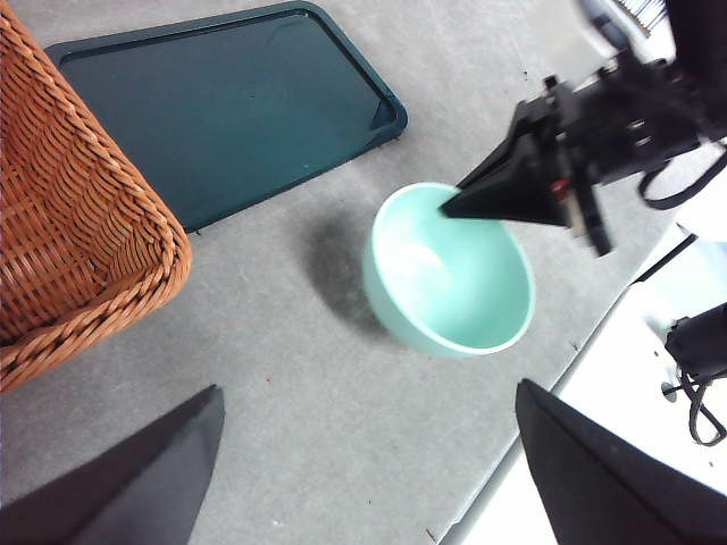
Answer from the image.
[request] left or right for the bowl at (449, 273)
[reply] Right.
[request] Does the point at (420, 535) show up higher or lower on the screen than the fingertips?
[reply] Lower.
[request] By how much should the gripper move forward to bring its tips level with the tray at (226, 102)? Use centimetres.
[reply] 32.1 cm.
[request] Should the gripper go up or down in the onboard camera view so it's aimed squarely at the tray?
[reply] Up.
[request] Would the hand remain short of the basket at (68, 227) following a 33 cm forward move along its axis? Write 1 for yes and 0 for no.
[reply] 0
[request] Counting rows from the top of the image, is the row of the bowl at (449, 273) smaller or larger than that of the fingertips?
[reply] Smaller.
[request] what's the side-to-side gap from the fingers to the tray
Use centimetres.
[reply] 11.5 cm to the left.
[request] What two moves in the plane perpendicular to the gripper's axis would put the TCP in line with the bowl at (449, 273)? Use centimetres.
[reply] 5.8 cm to the right; 6.7 cm down.
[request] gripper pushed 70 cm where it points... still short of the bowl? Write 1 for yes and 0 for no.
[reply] 0
